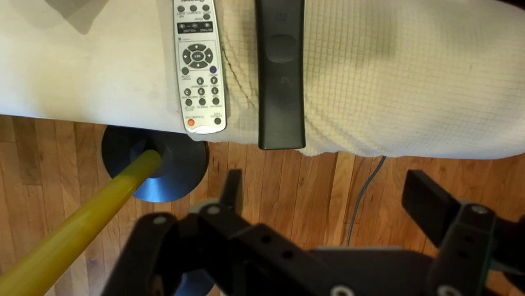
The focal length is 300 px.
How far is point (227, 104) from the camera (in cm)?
34.8
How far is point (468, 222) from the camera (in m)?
0.106
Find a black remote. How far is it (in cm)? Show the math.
Location: (282, 103)
Edges: (258, 75), (303, 74)
Apparent span = √((303 - 258)² + (75 - 74)²) = 45 px
Actual span ≈ 4.7 cm
Depth = focal length · actual span / apparent span = 300 · 4.7 / 45 = 31.3 cm
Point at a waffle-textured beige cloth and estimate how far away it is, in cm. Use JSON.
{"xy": [410, 82], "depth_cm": 34.4}
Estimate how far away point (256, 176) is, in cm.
105.6
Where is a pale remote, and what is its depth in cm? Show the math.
Location: (200, 74)
Edges: (176, 68), (221, 63)
Apparent span = √((221 - 176)² + (68 - 63)²) = 45 px
Actual span ≈ 4.6 cm
Depth = focal length · actual span / apparent span = 300 · 4.6 / 45 = 30.7 cm
